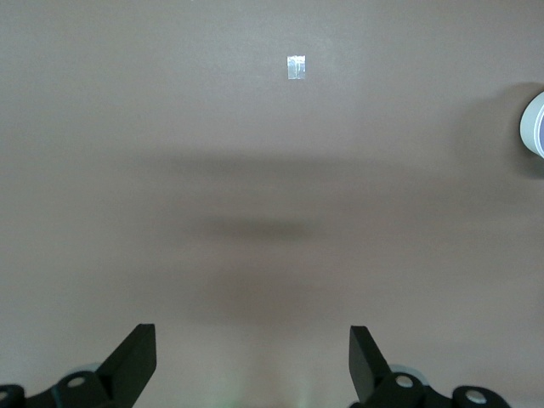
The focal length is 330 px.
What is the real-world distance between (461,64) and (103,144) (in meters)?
0.532

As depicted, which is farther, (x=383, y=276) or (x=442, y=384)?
(x=442, y=384)

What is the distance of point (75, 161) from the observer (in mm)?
498

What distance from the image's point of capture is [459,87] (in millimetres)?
471

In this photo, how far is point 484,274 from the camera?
1.851 feet

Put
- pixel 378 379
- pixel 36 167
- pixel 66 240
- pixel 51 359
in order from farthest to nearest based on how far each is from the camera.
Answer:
pixel 51 359
pixel 66 240
pixel 36 167
pixel 378 379

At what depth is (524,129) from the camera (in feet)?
1.595

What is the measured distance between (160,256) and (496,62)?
58.7 centimetres

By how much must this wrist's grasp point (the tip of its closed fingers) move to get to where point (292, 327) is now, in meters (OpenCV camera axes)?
(0.043, 0.154, 0.429)

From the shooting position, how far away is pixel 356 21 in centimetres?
44.4

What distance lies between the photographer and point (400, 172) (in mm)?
510

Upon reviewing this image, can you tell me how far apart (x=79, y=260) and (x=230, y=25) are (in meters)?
0.444

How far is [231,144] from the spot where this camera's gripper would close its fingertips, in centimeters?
36.8

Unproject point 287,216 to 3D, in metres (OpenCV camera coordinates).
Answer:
(0.021, 0.014, 0.530)

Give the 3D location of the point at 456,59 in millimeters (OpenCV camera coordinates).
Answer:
(255, -208, 459)

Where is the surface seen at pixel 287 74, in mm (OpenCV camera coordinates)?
(18, -188, 463)

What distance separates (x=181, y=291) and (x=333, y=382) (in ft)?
1.130

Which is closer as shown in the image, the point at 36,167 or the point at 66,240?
the point at 36,167

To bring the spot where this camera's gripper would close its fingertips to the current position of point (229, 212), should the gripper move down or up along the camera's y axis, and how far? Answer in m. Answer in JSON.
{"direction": "up", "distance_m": 0.054}

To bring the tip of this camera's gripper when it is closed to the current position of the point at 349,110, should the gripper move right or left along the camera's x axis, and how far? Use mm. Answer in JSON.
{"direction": "right", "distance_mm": 120}

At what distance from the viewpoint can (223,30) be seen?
0.446 m

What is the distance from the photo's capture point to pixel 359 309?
58.2 centimetres

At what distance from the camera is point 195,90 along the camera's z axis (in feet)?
1.537

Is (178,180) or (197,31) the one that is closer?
(197,31)

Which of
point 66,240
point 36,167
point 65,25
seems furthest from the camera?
point 66,240

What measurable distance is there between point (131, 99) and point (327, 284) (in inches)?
16.72

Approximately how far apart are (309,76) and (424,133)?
192 mm
